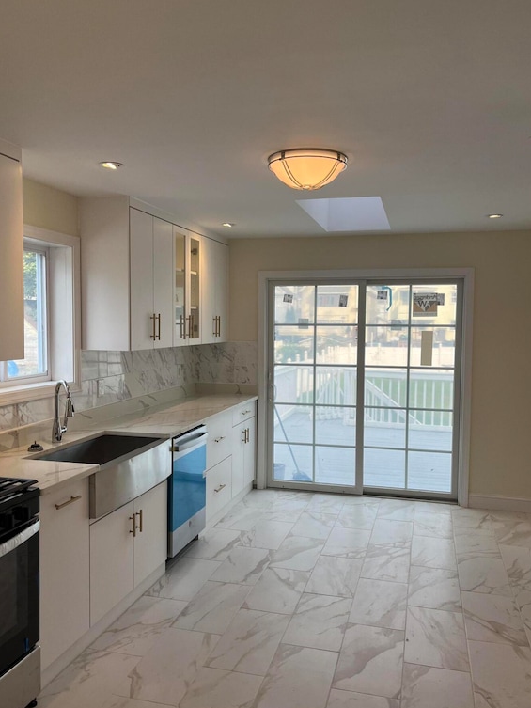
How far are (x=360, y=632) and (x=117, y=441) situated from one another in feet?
5.78

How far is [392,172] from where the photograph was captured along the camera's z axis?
3.08 metres

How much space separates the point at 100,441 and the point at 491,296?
3.34 metres

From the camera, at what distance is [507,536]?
172 inches

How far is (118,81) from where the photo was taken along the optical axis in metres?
1.94

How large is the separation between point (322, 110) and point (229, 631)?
96.7 inches

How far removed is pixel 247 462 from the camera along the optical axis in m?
5.27

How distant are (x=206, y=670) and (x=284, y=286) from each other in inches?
139

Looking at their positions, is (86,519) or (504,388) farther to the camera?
(504,388)

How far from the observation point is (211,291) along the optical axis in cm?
508

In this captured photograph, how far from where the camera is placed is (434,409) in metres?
5.19

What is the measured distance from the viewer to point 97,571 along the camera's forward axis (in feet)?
9.27

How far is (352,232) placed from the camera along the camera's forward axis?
16.5 feet

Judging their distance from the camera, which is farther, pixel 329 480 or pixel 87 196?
pixel 329 480

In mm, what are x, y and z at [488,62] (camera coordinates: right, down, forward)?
(662, -866, 1784)

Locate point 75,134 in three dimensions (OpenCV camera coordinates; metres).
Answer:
(-0.80, -0.92, 2.49)

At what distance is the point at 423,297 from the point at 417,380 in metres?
0.72

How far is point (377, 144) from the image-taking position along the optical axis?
8.51 feet

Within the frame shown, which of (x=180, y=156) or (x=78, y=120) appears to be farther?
(x=180, y=156)

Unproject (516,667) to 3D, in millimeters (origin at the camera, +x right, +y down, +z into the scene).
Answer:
(1155, 1442, 2720)

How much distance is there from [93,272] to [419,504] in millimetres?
3328

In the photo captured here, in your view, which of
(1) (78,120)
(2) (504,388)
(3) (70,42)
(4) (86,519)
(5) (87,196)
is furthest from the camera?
(2) (504,388)

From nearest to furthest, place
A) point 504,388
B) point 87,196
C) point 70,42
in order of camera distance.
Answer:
point 70,42 → point 87,196 → point 504,388
